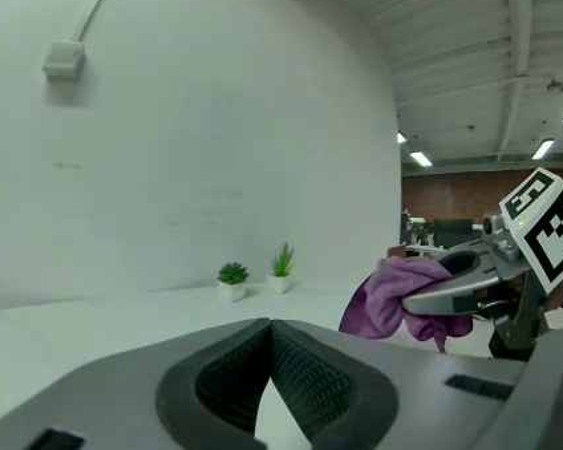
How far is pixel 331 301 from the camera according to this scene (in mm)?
471

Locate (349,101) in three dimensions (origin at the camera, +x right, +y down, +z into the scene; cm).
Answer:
(39.1, -68.8, 99.4)

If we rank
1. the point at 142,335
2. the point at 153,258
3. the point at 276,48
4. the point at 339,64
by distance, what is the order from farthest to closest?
the point at 339,64
the point at 276,48
the point at 153,258
the point at 142,335

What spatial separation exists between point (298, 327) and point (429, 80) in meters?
3.033

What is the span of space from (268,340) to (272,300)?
391 millimetres

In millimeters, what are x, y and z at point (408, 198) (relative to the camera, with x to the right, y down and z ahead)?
(3287, -677, 4749)

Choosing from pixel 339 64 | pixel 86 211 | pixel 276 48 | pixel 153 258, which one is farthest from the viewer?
pixel 339 64

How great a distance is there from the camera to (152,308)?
1.202 ft

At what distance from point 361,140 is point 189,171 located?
982 mm

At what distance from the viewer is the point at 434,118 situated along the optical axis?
2666 mm

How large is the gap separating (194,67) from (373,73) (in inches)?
54.66

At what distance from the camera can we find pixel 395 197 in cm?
143.8

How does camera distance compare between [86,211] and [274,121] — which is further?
[274,121]

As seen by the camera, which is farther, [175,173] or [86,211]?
[175,173]

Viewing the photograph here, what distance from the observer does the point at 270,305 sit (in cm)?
44.0

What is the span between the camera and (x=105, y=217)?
0.370 metres

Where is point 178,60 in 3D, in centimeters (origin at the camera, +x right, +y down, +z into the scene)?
(-29.0, -48.1, 43.7)

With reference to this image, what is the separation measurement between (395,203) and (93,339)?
5.673 ft

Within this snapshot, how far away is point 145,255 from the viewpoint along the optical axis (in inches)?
17.13

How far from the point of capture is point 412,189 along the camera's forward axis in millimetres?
4685

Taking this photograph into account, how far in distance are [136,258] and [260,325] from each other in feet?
1.555

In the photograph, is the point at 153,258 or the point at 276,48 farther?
the point at 276,48

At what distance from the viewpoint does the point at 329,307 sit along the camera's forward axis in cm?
44.3
